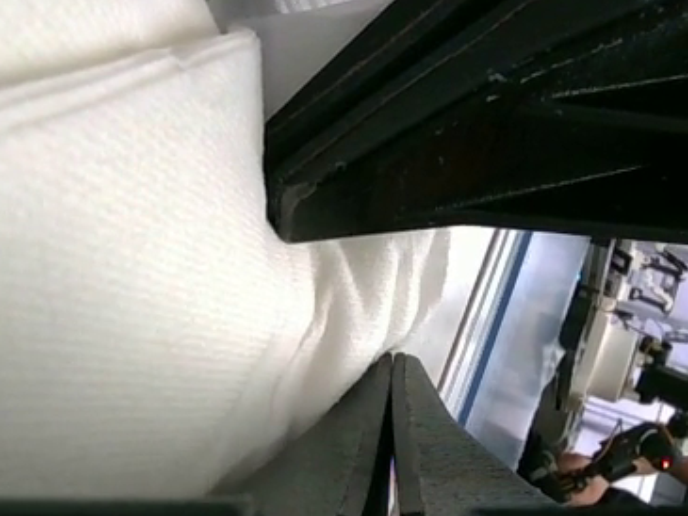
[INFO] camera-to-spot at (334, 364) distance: 5.4 inches
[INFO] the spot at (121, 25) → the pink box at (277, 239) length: No pink box in this image
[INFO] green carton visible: N
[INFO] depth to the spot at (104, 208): 3.2 inches
